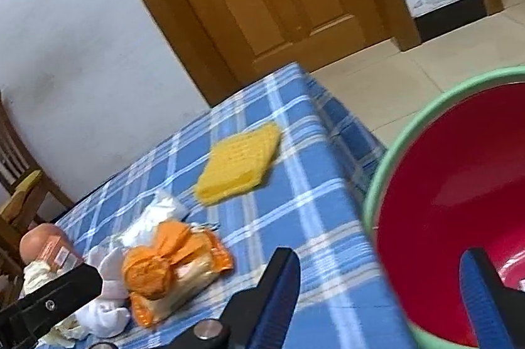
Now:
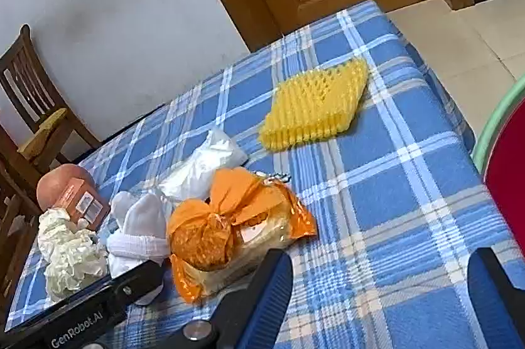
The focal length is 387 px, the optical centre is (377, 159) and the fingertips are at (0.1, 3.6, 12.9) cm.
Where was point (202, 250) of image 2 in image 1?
[146, 282]
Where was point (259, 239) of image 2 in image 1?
[191, 274]
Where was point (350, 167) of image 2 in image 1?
[261, 214]
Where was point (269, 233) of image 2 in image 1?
[197, 269]
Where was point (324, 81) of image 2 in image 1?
[244, 143]
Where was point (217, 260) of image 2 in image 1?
[157, 290]
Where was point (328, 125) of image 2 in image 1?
[245, 181]
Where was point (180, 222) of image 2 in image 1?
[131, 263]
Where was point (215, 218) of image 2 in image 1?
[157, 259]
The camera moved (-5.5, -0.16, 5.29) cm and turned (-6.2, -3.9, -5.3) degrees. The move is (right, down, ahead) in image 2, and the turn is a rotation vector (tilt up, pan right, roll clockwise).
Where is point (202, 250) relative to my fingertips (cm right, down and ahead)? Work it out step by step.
Same point in image 1: (146, 282)
Lens distortion: too large to triangulate
Estimated depth ≈ 17.8 cm
Right of the camera ≈ -8.9 cm
Down from the camera ≈ 4.6 cm
Offset = (right, down, depth) − fingertips = (-8.9, 4.6, 17.8) − (0.1, 3.6, 12.9) = (-9.0, 1.0, 4.9) cm
Between the fingers? no
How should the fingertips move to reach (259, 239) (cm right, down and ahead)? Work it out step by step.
Same point in image 1: (191, 274)
Lens distortion: too large to triangulate
Estimated depth ≈ 20.2 cm
Right of the camera ≈ -6.5 cm
Down from the camera ≈ 4.4 cm
Offset = (right, down, depth) − fingertips = (-6.5, 4.4, 20.2) − (0.1, 3.6, 12.9) = (-6.6, 0.8, 7.3) cm
Between the fingers? no
